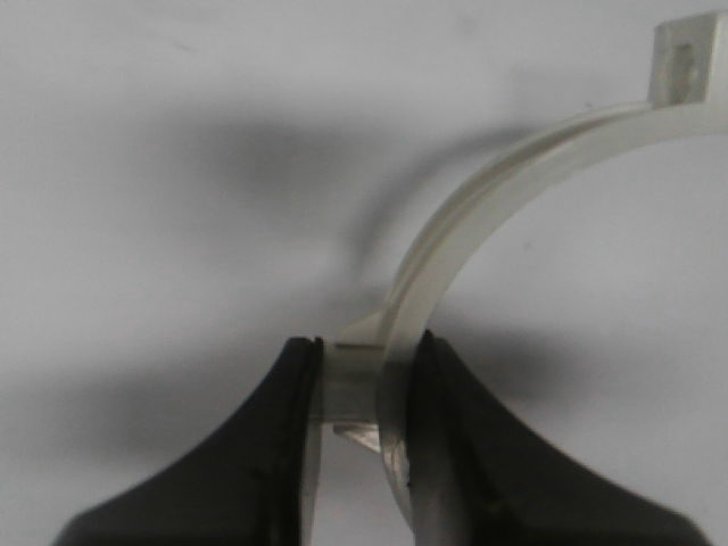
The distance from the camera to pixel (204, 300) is 15 cm.
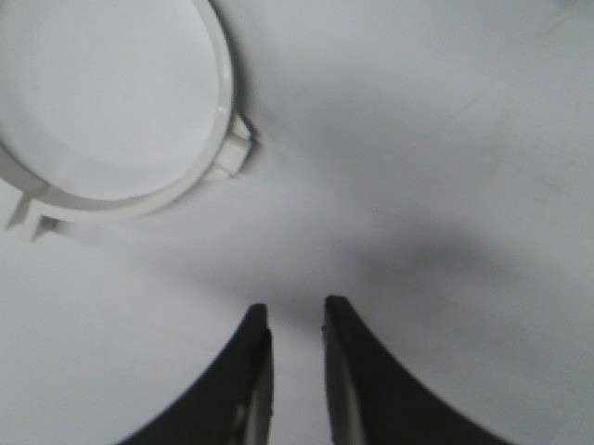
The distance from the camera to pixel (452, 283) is 23 cm.
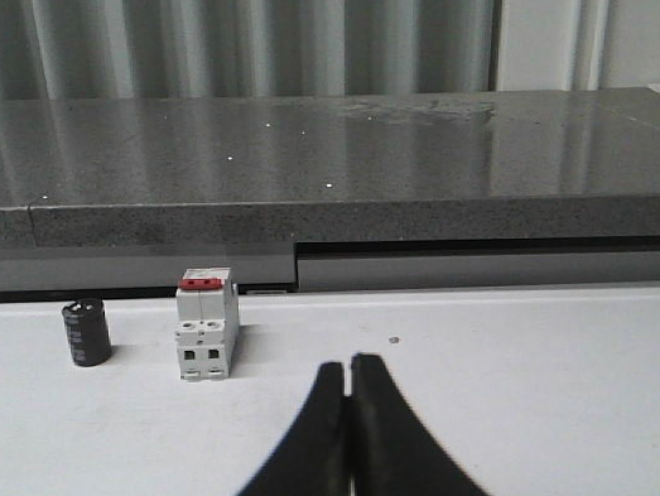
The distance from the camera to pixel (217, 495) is 37 cm.
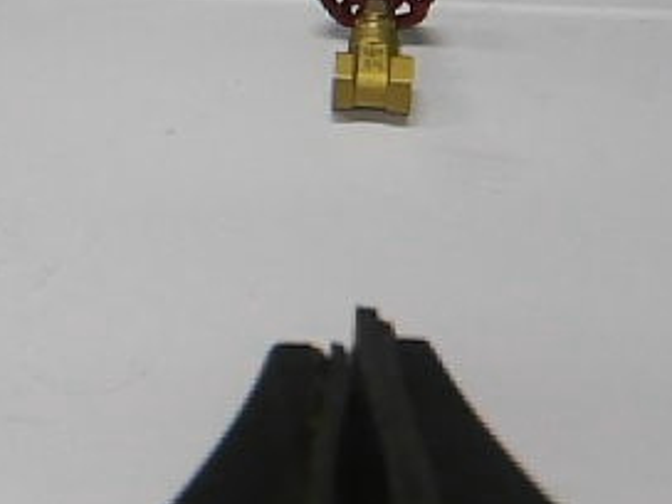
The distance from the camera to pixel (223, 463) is 9 cm.
